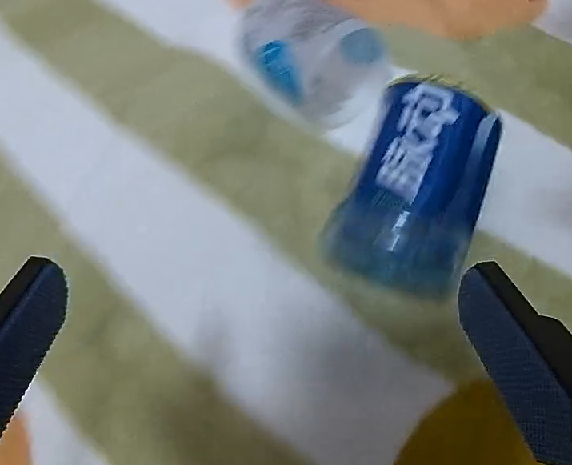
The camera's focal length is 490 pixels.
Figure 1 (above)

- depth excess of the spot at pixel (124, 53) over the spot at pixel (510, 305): 218 mm
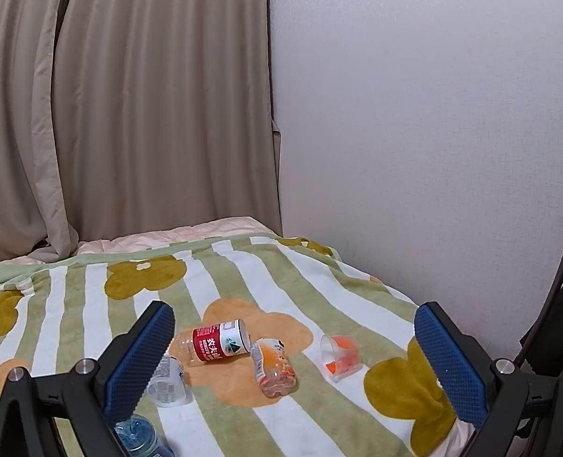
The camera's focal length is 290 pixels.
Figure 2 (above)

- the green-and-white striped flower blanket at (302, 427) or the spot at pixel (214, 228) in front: the green-and-white striped flower blanket at (302, 427)
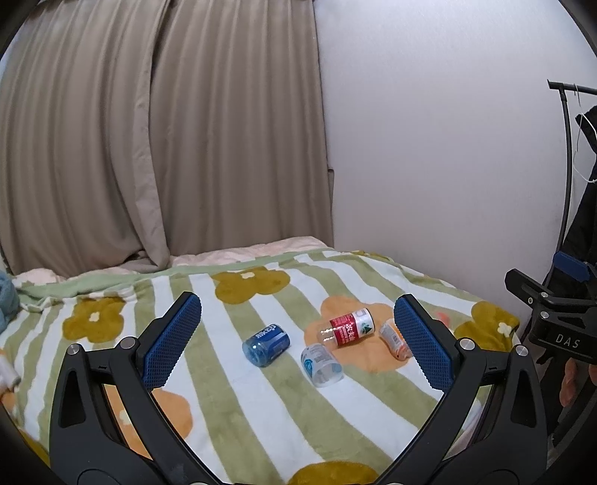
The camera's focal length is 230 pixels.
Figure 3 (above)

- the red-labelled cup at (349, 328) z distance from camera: 444 mm
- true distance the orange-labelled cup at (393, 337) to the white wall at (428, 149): 613 mm
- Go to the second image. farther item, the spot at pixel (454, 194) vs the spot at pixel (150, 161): the spot at pixel (150, 161)
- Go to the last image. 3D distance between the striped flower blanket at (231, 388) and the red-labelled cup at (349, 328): 266 mm
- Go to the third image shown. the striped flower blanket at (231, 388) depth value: 340 mm
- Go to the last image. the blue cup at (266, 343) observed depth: 410 mm
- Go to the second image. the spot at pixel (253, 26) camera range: 929 mm
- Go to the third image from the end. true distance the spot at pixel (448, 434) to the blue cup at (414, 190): 112 mm
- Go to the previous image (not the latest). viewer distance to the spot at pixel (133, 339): 82 mm
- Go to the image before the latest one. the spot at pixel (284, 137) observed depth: 1040 mm
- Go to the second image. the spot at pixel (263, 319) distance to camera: 547 mm
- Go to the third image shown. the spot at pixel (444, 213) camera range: 659 mm
